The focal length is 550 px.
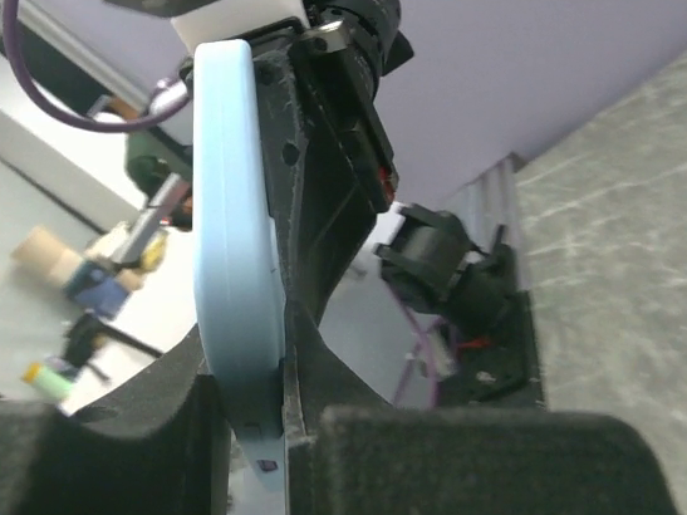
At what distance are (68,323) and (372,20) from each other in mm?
3049

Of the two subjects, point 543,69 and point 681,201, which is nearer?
point 681,201

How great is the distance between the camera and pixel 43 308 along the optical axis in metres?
2.811

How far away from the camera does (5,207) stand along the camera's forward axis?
2.952 meters

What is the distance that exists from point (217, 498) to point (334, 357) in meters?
0.033

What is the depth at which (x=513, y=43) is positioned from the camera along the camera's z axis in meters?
0.694

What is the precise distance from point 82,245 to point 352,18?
10.799ft

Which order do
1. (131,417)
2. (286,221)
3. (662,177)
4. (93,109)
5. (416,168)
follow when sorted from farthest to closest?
(93,109), (416,168), (662,177), (286,221), (131,417)

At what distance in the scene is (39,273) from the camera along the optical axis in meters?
2.685

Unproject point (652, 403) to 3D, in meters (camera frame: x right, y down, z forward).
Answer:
(0.215, 0.102, 0.410)

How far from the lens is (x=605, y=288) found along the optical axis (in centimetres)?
51.1

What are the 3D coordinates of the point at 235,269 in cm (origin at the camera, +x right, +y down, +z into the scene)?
(-1.7, 0.2, 8.4)

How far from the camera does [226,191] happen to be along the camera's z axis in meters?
0.088

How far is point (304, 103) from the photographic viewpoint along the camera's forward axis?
225mm

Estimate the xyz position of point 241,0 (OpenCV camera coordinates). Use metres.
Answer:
(-0.042, -0.105, 0.215)

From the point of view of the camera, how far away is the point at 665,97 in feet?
2.013

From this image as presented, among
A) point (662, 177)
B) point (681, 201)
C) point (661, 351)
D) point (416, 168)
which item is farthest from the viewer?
point (416, 168)

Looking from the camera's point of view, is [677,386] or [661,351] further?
[661,351]

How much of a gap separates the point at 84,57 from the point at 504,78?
59.4 cm

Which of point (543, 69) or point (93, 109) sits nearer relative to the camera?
point (543, 69)

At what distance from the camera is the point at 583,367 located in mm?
474

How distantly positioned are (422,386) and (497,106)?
0.387m

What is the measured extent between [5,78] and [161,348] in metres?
1.912
